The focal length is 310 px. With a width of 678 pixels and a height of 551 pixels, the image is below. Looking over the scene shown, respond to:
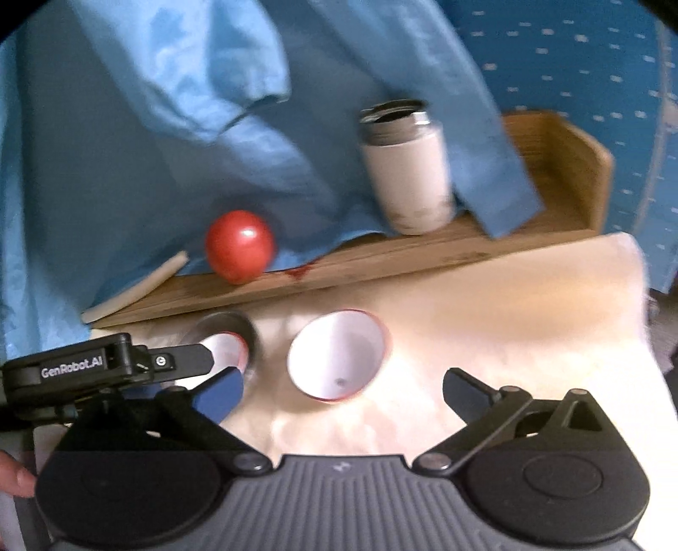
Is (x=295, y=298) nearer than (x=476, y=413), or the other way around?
(x=476, y=413)

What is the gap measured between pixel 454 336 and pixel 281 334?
174 mm

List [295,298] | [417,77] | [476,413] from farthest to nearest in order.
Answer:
[295,298], [417,77], [476,413]

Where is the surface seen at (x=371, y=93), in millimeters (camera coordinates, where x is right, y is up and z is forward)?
(24, 171, 230)

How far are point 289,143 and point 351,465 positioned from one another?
27.8cm

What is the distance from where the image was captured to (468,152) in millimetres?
249

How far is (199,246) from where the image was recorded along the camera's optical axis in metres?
0.353

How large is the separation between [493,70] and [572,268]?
0.201m

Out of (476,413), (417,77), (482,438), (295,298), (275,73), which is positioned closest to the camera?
(482,438)

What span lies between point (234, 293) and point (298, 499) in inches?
11.06

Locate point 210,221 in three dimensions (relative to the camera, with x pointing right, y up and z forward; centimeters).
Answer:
(-15.1, 7.9, 32.6)

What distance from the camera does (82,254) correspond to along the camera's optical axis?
0.330 m

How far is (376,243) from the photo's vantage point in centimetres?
28.1

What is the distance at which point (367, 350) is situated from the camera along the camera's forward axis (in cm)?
27.2

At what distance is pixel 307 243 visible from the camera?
308 mm

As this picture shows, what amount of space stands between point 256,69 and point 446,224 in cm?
20.2

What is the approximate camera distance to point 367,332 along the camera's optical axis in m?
0.271

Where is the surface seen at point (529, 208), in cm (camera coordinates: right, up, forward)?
(16.6, 7.3, 23.6)

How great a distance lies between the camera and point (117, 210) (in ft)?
1.019

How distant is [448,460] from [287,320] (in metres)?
0.287

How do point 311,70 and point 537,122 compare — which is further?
point 537,122

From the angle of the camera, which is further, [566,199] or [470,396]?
[566,199]

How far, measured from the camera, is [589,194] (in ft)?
0.643
